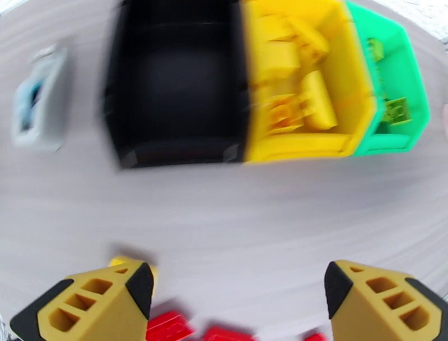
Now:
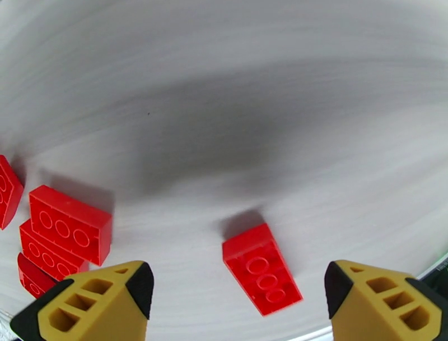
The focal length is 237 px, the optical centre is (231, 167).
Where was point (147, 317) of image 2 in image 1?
on the gripper
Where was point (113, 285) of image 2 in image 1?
on the gripper
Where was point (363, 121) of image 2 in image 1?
hidden
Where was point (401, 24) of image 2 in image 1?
[395, 237]
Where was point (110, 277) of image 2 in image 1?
on the gripper
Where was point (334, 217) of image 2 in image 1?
hidden
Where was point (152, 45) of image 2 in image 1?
[294, 272]
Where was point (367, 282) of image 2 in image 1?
on the gripper
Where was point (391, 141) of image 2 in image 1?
hidden
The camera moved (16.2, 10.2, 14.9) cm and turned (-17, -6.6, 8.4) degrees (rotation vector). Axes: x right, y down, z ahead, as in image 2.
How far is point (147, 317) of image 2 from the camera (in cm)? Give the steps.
Match in image 1: it moves with the camera, so can't triangulate
Estimated depth ≈ 8.1 cm
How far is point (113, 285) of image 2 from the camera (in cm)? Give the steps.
Match in image 1: it moves with the camera, so can't triangulate
Estimated depth ≈ 6.5 cm
